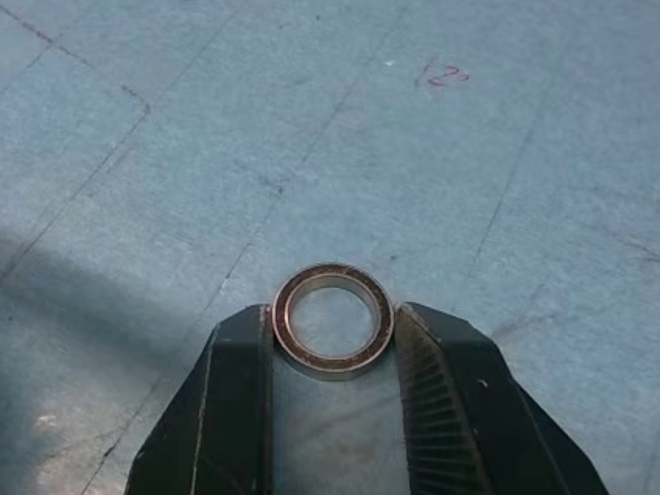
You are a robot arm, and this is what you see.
### is the surface at [368, 436] closer than 20 centimetres to the camera
Yes

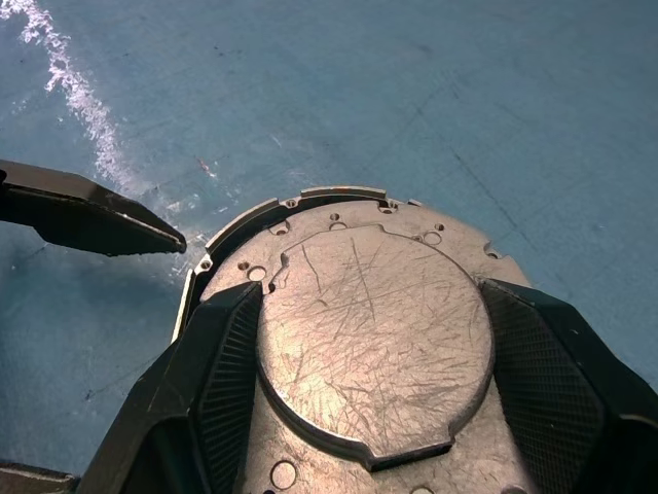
### is the surface at [74, 312] closer than 20 centimetres to the camera
Yes

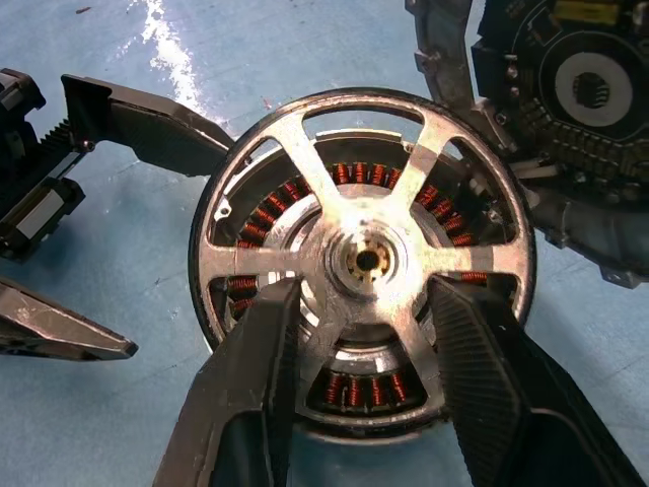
### is the rotor located at [365, 259] closer than 6.9 centimetres to the camera
No

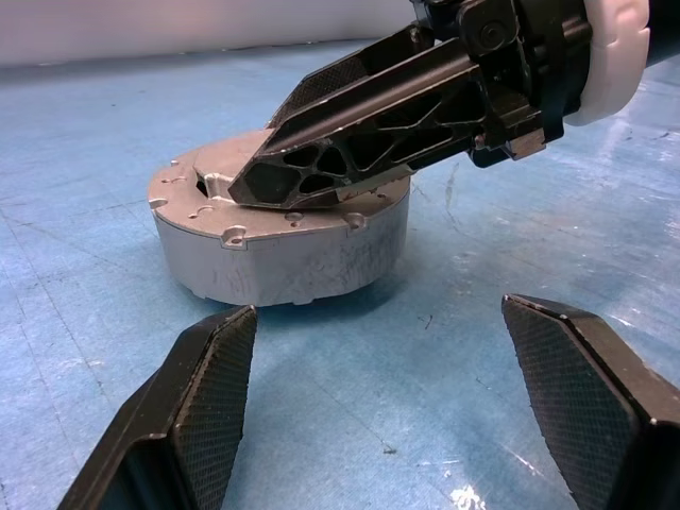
### is the surface at [638, 231] closer than 10 centimetres to the camera
No

